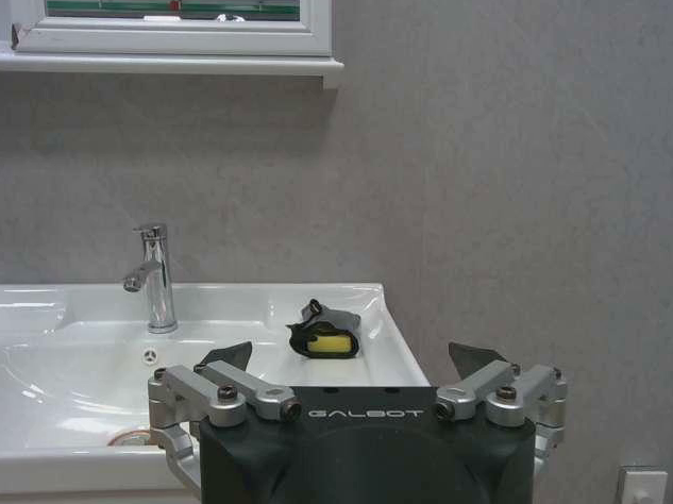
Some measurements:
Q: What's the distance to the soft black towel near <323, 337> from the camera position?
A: approx. 24.6 in
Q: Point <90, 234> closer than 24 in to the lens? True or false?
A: false
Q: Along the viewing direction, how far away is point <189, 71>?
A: approx. 25.3 in
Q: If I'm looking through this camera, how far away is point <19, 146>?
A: approx. 29.3 in
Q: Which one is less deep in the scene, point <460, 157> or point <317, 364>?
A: point <317, 364>
